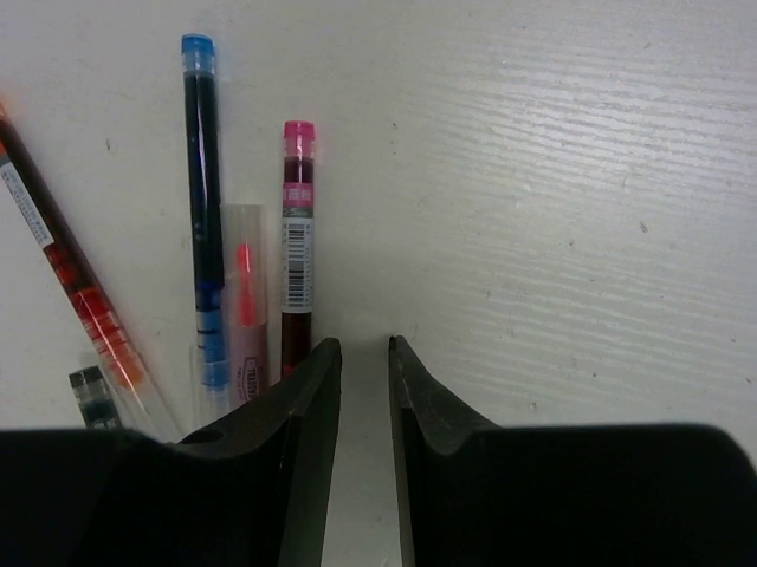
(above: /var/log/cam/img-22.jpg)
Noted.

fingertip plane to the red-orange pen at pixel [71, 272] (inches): 1
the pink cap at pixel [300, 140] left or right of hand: left
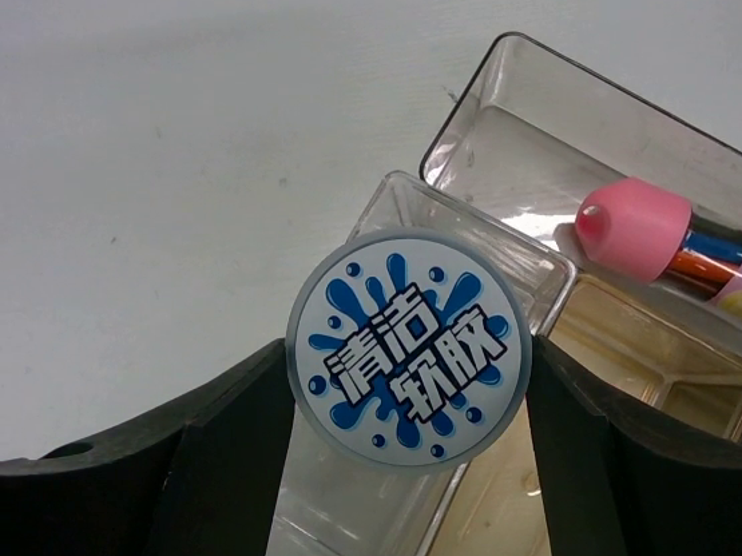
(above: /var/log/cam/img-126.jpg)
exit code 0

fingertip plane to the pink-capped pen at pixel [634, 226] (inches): 3
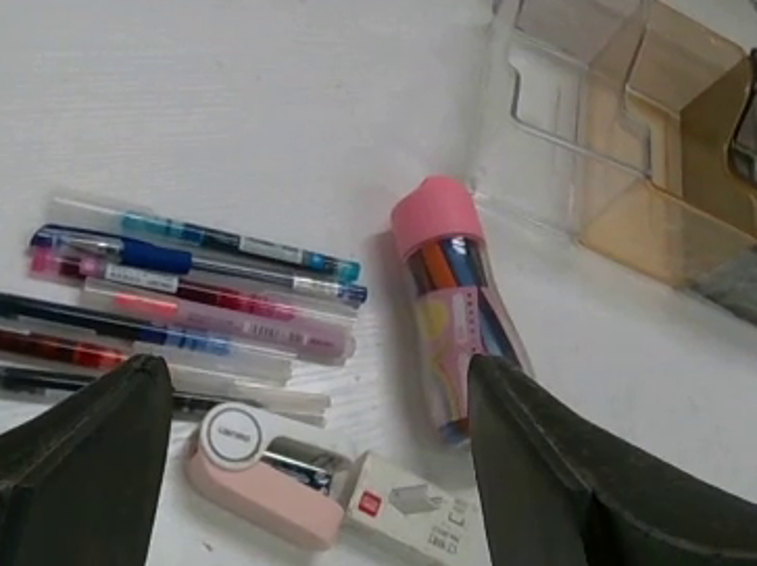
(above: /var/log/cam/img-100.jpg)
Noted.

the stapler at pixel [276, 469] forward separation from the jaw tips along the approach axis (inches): 2
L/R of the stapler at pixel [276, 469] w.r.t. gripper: left
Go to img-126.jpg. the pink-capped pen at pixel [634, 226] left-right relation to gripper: right
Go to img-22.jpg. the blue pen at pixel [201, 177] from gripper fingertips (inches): 3
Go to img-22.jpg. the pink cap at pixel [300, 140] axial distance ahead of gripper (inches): 2
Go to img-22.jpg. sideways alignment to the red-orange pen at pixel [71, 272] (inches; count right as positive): -4
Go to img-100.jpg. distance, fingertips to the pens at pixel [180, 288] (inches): 8
